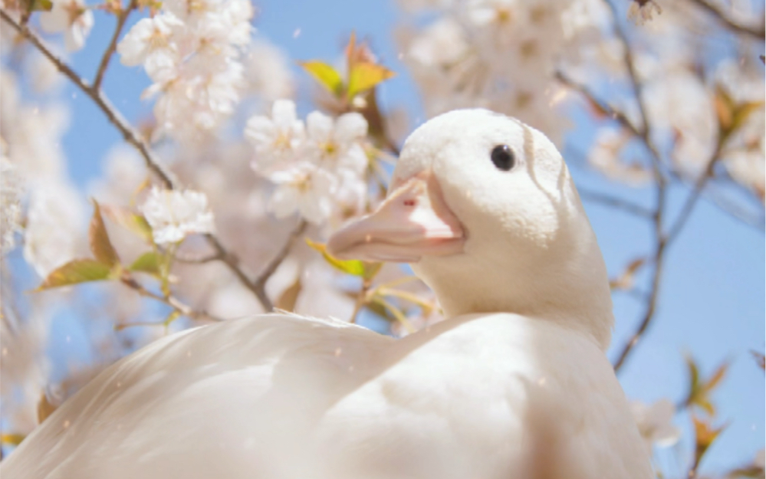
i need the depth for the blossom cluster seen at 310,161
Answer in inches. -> 17.6in
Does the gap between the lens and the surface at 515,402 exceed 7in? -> yes
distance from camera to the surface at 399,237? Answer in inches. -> 12.4in
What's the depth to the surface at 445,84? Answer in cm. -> 54.1cm
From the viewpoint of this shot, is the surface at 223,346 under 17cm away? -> no
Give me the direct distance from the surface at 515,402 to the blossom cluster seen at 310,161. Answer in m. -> 0.187m
